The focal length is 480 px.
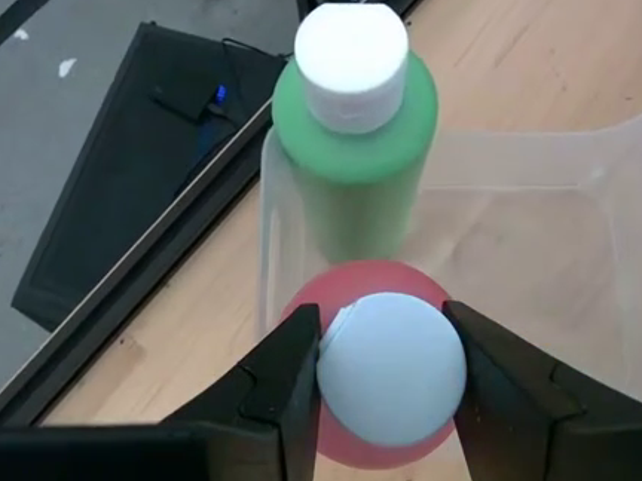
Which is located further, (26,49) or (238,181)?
(26,49)

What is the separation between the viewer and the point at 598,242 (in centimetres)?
26.2

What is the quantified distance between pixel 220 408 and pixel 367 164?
0.087 metres

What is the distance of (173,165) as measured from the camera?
615mm

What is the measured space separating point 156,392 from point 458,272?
171mm

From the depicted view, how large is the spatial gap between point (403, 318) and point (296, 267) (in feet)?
0.570

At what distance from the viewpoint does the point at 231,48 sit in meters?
0.680

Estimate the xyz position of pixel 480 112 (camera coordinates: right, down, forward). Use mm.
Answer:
(96, -77, 286)

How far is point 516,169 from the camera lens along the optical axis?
272 millimetres

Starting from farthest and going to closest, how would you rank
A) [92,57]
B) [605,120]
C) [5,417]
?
[92,57]
[605,120]
[5,417]

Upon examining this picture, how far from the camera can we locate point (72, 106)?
43.14 inches

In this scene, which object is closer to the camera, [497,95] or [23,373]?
[23,373]

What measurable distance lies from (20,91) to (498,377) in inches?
51.78

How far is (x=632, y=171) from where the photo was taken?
0.890ft

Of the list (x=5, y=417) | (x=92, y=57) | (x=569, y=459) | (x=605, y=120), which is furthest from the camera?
(x=92, y=57)

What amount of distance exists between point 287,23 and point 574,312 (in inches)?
41.71

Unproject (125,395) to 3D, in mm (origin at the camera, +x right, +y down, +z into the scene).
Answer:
(-100, 80, 249)

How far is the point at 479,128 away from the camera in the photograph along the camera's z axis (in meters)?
0.284

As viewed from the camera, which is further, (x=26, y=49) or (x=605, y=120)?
(x=26, y=49)

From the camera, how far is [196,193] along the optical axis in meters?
0.261

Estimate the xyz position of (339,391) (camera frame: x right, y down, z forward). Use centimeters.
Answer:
(0.3, 2.6, 8.4)

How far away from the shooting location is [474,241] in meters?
0.265

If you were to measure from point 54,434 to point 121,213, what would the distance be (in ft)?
2.016
